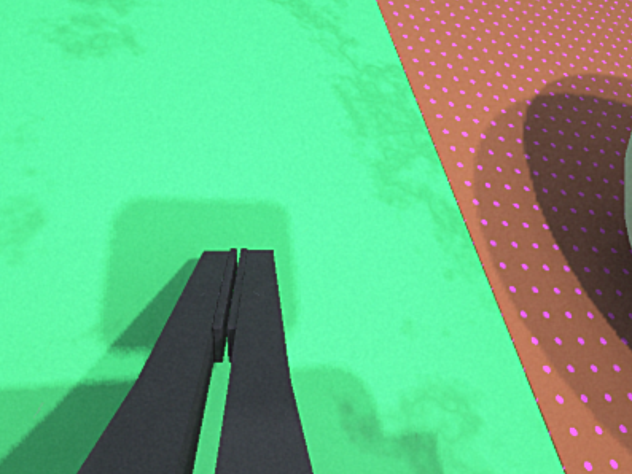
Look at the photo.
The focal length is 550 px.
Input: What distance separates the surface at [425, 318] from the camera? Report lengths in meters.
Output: 0.165 m
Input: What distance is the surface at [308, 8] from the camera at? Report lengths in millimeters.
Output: 240 mm
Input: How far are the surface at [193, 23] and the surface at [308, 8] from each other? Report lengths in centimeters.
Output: 5.8 cm
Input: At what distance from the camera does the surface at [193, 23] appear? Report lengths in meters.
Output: 0.207 m
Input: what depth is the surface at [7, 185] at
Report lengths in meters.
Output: 0.141 m
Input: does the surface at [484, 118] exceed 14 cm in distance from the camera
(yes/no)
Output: Yes
